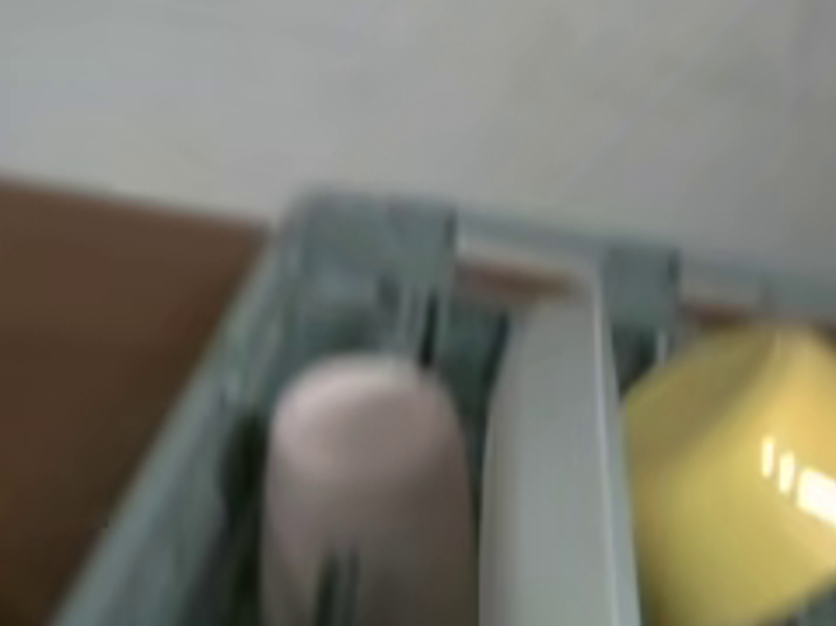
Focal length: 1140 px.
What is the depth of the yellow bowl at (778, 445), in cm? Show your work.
Actual size ≈ 9.1 cm
Edge pixels: (763, 325), (793, 611)
Size in pixels = sqrt((793 - 763)^2 + (611 - 325)^2) = 288 px
Depth = focal length * actual size / size in pixels = 1140 * 9.1 / 288 = 36.0 cm
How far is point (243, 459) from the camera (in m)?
0.406
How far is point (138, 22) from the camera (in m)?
0.651
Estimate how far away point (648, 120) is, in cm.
61.7
